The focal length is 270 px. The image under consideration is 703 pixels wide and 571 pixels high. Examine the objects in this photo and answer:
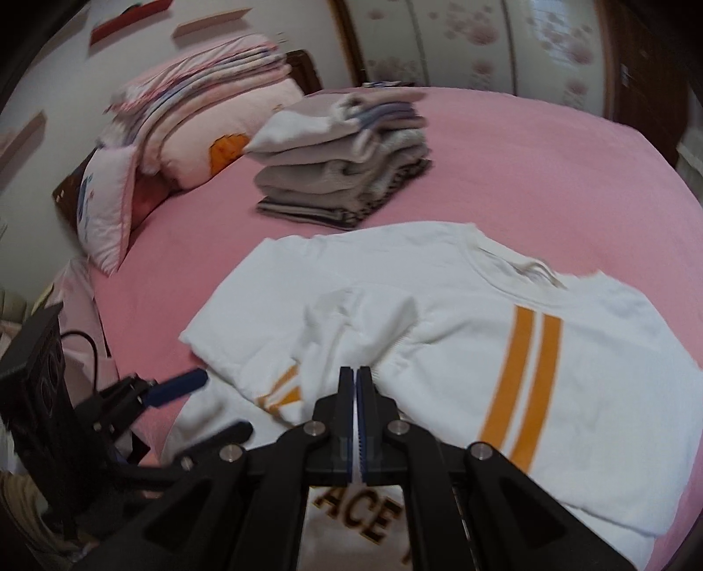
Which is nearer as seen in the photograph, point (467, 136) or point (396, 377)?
point (396, 377)

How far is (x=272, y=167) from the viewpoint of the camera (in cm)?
38.9

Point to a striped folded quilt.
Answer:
(194, 82)

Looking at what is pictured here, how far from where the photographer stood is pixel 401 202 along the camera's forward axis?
37.6cm

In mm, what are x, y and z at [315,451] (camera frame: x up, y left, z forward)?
(-44, 11, 71)

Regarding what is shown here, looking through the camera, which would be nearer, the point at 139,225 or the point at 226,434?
the point at 226,434

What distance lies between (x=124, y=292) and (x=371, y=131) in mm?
582

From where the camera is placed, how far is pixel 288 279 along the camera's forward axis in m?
0.303

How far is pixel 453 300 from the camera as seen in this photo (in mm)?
237

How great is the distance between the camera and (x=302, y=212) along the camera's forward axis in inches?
15.29

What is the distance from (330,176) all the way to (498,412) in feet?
1.031

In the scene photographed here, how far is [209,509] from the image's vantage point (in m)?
0.043

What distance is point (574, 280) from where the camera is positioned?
21.3 cm

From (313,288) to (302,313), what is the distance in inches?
1.30

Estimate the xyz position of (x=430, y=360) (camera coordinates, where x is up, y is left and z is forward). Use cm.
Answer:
(-4.6, -6.2, 20.7)

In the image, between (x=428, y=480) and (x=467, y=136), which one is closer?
(x=428, y=480)

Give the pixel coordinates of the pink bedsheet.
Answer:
(505, 167)

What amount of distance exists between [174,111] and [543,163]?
3.203 ft

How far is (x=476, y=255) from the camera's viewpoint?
0.851ft
